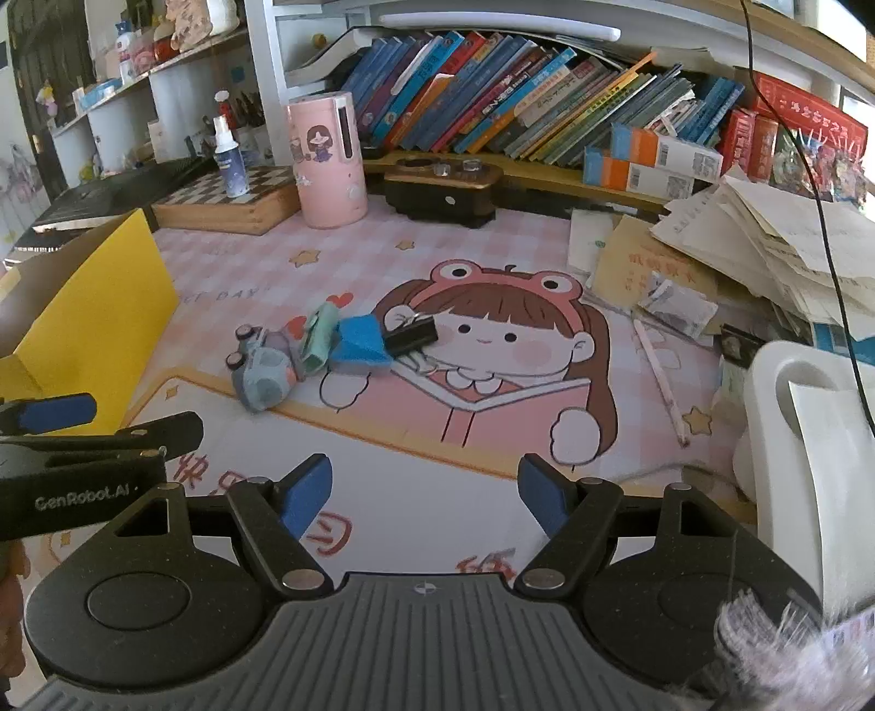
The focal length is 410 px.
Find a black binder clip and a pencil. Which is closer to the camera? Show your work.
Black binder clip: pixel (411, 333), depth ≈ 29.5 cm
Pencil: pixel (659, 377), depth ≈ 26.2 cm
Depths: 26.2 < 29.5
Answer: pencil
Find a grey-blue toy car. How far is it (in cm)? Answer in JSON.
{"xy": [262, 372], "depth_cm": 24.9}
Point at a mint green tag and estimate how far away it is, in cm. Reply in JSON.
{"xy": [320, 336], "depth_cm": 29.0}
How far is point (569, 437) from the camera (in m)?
0.238
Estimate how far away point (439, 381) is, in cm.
28.0
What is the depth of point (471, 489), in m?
0.219
